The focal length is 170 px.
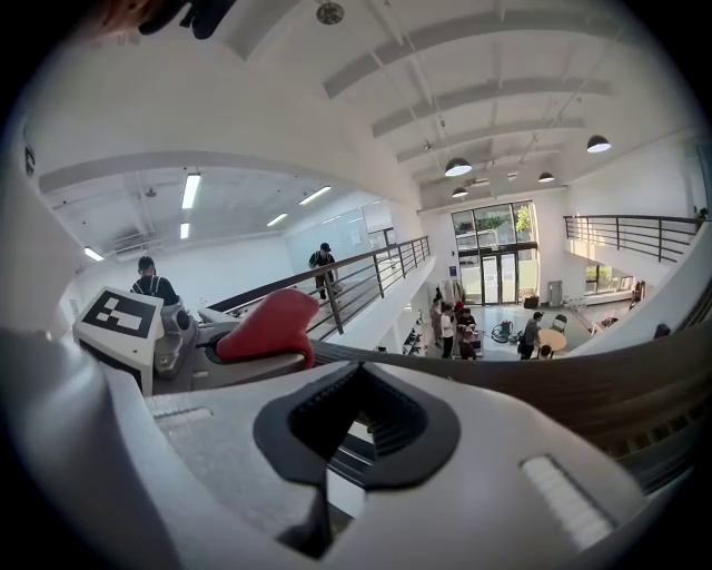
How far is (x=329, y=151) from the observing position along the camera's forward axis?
73.96 inches

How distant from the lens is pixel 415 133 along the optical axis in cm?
308.3

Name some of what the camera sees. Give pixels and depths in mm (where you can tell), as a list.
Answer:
- cloth [267,323]: 137 mm
- rail [556,390]

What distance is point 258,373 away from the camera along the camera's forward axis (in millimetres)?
112

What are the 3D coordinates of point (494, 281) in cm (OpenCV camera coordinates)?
(561.9, 0.5, 603.9)

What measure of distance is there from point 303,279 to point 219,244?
5578 millimetres

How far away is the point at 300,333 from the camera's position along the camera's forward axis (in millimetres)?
155

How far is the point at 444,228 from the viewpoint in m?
6.402

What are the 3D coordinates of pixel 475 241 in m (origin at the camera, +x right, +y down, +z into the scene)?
(4.673, -1.644, 6.043)

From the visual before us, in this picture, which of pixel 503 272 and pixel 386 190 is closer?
pixel 386 190

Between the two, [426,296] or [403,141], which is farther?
[426,296]

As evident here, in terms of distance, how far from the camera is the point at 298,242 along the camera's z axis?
20.374ft

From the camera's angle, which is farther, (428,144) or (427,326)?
(427,326)

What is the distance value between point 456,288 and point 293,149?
7169mm

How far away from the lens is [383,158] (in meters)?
3.324

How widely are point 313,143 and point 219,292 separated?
5722 millimetres

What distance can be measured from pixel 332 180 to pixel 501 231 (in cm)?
689.5

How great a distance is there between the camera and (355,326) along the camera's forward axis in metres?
2.156
